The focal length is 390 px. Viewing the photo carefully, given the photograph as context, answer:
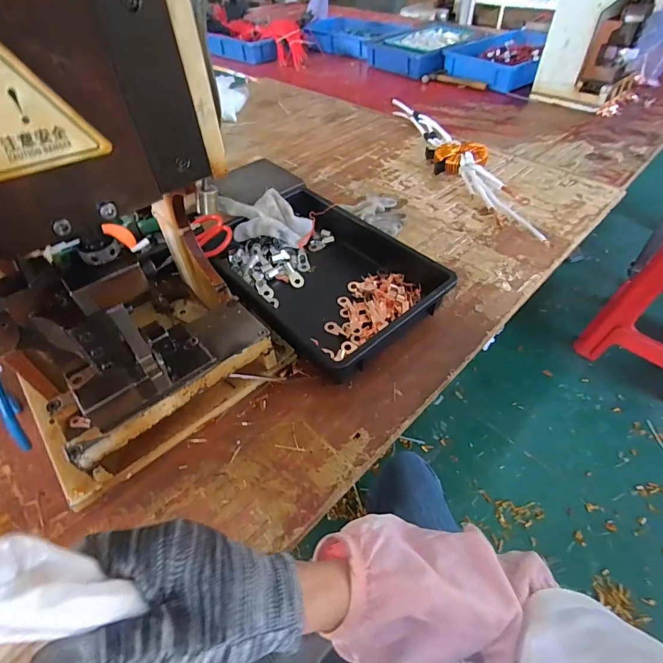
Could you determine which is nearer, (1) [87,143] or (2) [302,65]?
(1) [87,143]

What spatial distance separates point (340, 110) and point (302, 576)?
4.181ft

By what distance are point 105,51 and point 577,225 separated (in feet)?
2.631

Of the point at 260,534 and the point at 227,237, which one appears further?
the point at 227,237

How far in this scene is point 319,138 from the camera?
103.5 centimetres

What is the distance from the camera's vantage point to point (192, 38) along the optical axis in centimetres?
25.9

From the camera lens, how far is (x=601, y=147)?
990mm

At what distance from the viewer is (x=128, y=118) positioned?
0.853 feet

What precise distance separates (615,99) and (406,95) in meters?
0.675

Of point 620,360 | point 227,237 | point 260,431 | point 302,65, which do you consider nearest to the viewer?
point 260,431

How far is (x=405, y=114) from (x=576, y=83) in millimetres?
547

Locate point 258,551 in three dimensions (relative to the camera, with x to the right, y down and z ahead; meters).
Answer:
(-0.074, 0.222, 0.401)

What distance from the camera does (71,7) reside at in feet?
0.694

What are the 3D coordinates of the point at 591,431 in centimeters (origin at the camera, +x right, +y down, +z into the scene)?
(83.9, 32.1, 128.1)

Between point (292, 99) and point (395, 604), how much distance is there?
1.385 m

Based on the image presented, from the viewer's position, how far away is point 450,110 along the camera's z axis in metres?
1.185

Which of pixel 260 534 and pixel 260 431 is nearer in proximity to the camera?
pixel 260 534

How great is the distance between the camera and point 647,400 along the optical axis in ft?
4.383

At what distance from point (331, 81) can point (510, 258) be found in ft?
4.127

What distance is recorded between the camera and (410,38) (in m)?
1.564

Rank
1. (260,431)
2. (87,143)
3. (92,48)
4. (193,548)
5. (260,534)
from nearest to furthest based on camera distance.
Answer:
(193,548)
(92,48)
(87,143)
(260,534)
(260,431)

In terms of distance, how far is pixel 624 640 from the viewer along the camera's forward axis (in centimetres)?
23.8

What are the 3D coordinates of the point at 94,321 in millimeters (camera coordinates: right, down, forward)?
(-191, -9, 312)
